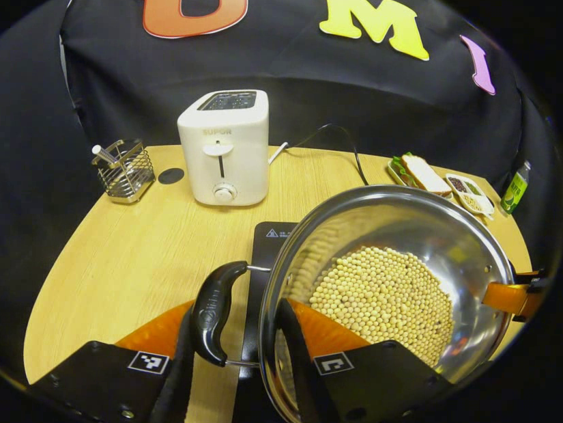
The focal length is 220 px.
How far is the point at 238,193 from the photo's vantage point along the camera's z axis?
0.30 m

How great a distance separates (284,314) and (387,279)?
130mm

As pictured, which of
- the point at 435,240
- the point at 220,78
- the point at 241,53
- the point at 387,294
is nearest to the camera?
the point at 387,294

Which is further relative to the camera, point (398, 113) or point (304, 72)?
point (398, 113)

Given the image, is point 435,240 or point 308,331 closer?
point 308,331

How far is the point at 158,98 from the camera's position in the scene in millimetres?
411

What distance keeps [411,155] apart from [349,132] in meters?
0.18

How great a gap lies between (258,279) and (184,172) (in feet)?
0.94

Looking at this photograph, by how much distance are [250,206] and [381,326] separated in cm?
25.6

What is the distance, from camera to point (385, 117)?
49.9 centimetres

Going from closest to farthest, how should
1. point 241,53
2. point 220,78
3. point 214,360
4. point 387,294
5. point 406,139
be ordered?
point 214,360 → point 387,294 → point 241,53 → point 220,78 → point 406,139

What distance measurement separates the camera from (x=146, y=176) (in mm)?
317

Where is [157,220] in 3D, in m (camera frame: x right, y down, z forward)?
(-0.181, 0.015, 0.284)

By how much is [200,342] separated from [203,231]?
8.26 inches

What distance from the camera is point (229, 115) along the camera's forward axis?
22.5cm

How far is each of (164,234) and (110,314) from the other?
14.5cm

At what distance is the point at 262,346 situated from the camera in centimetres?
9.3

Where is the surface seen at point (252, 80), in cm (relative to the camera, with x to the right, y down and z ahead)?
(-5.6, -34.7, 42.0)

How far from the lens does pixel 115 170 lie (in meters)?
0.25

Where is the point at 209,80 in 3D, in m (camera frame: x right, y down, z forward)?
(-0.154, -0.352, 0.405)

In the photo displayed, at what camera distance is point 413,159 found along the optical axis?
427 millimetres

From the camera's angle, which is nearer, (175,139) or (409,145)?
(175,139)

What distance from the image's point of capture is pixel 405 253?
0.709ft
